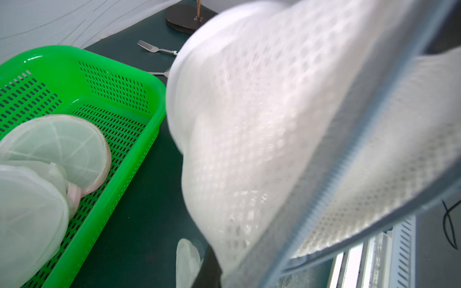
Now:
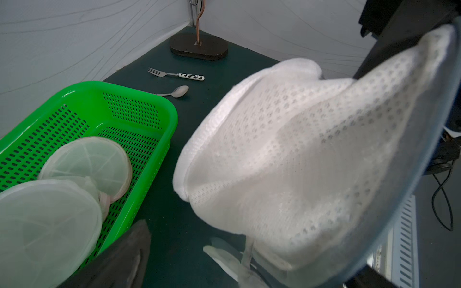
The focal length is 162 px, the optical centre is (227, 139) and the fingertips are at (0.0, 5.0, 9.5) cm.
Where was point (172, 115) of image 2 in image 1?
[163, 98]
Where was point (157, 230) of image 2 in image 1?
[138, 226]
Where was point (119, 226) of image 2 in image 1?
[90, 225]
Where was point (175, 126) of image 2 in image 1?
[166, 111]
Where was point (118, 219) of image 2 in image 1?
[90, 216]
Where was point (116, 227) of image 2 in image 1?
[87, 225]
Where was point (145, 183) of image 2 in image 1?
[126, 175]
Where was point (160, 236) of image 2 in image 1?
[141, 236]
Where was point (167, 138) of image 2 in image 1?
[155, 124]
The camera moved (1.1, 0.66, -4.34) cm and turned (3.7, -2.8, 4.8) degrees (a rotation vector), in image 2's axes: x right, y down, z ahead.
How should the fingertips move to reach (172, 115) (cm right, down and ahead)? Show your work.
In image 1: (163, 98)
Lens distortion: small
Without the rotation = (163, 98) rotated by (-3.7, 2.8, -4.8) degrees = (170, 115)
Parallax in x = 170 - 172 = -2 px, too small to triangulate
Estimated depth: about 31.7 cm
Right of the camera: about -10.8 cm
Down from the camera: about -4.3 cm
From the fingertips = (right, down, depth) - fingertips = (-10.8, -4.3, 31.7) - (0.0, 5.0, 9.5) = (-10.8, -9.3, 22.2) cm
Would the fingertips close on that exact spot? no
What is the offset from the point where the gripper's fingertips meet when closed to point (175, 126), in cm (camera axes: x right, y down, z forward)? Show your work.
In image 1: (166, 111)
Lens distortion: small
Without the rotation = (166, 111) rotated by (-3.7, 2.8, -4.8) degrees = (174, 127)
Parallax in x = 174 - 175 = -1 px, too small to triangulate
Estimated depth: about 30.8 cm
Right of the camera: about -9.9 cm
Down from the camera: about -2.2 cm
From the fingertips = (right, down, depth) - fingertips = (-9.9, -2.2, 30.8) - (0.0, 5.0, 9.5) = (-9.9, -7.2, 21.3) cm
Would the fingertips close on that exact spot? no
